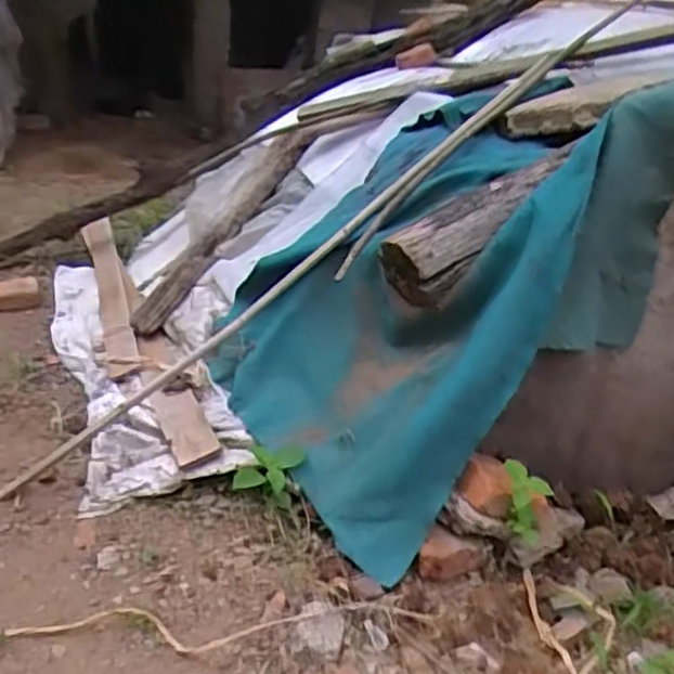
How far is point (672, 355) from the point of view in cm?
122.6

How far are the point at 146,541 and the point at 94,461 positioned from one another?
0.256 m

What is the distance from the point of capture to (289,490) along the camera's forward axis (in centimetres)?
120.9

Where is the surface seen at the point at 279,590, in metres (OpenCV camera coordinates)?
(-0.087, 0.381, 1.065)

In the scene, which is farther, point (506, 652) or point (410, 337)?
point (410, 337)

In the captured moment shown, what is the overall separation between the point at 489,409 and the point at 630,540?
347 millimetres

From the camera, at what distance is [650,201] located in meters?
1.097

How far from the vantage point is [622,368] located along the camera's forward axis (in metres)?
1.225

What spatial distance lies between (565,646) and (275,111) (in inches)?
73.78

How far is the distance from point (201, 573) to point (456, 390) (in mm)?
497

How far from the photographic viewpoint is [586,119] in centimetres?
129.5

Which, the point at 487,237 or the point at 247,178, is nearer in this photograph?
the point at 487,237

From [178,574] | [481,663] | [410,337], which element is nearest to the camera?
[481,663]

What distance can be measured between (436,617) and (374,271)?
0.614 m

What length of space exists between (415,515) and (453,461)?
0.110 meters

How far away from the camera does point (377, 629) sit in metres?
1.026

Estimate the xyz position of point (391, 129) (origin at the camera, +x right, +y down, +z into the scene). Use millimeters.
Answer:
(121, -460, 1567)

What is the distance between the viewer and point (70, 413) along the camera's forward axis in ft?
4.927

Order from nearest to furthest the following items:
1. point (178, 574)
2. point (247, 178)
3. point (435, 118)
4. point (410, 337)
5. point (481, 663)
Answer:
point (481, 663) → point (178, 574) → point (410, 337) → point (435, 118) → point (247, 178)

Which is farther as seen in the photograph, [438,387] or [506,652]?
[438,387]

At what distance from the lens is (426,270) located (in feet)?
3.811

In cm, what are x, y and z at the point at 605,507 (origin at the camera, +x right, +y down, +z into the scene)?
(46.7, 29.7, 123.2)

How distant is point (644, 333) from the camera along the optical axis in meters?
1.203
